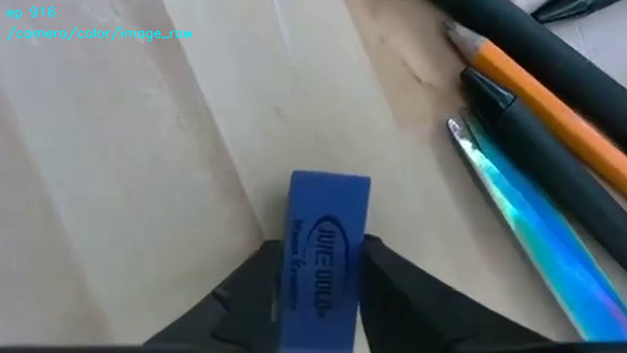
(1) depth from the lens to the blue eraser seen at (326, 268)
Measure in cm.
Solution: 9.4 centimetres.
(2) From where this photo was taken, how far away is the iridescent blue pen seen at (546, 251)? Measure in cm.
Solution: 11.4 centimetres.
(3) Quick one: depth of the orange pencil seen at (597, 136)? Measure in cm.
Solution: 11.5 centimetres.
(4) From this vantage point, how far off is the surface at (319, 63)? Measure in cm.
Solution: 10.9 centimetres.
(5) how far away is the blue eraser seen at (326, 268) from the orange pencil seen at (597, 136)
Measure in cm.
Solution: 8.2 centimetres.
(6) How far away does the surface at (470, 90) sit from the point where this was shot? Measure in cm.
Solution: 11.4 centimetres.
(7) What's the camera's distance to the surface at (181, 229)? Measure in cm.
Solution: 10.4 centimetres.
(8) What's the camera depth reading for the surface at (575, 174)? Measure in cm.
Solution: 11.3 centimetres.
